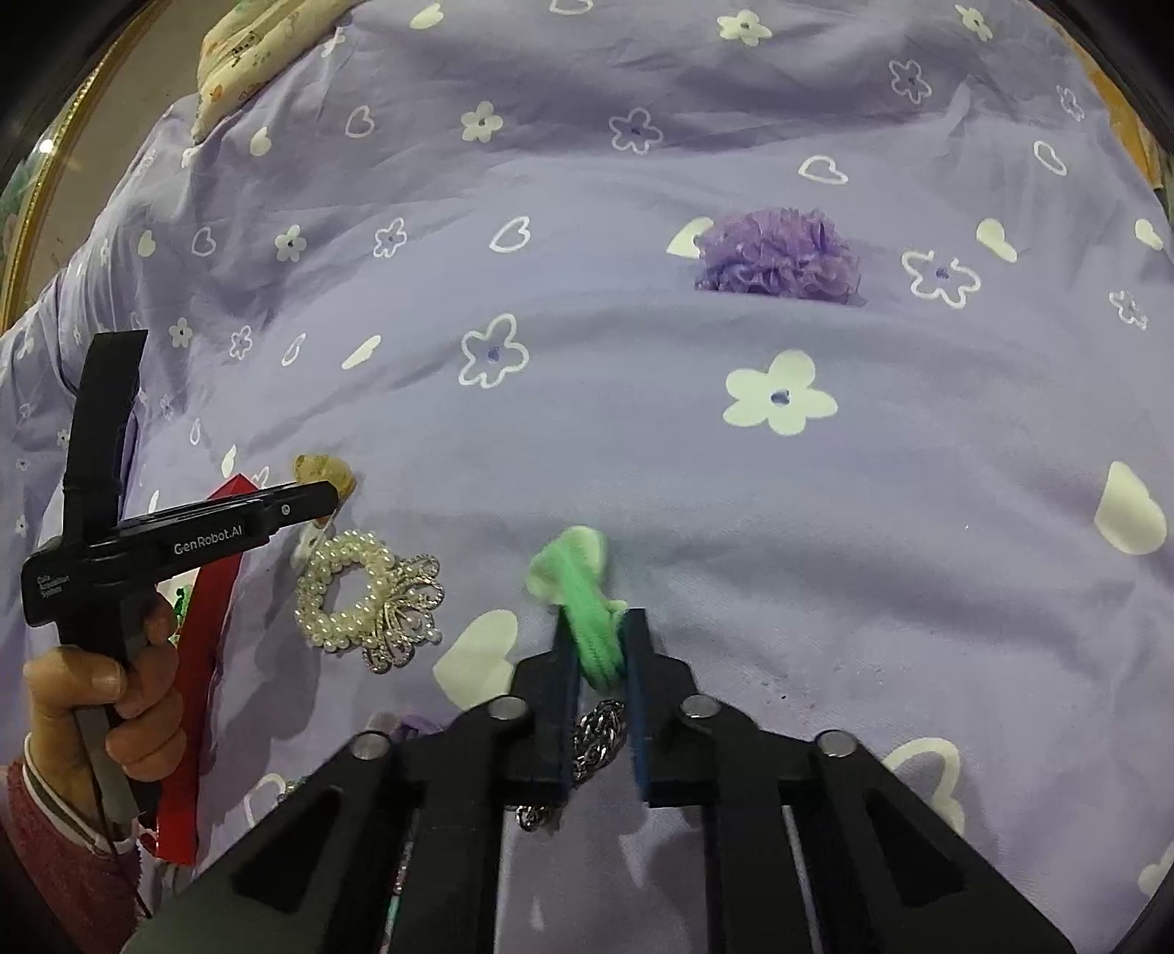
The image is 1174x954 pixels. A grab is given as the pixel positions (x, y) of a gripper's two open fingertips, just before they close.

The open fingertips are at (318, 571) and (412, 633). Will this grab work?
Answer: No

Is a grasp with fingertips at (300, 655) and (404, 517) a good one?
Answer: Yes

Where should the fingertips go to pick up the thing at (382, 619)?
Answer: [[335, 677], [380, 518]]

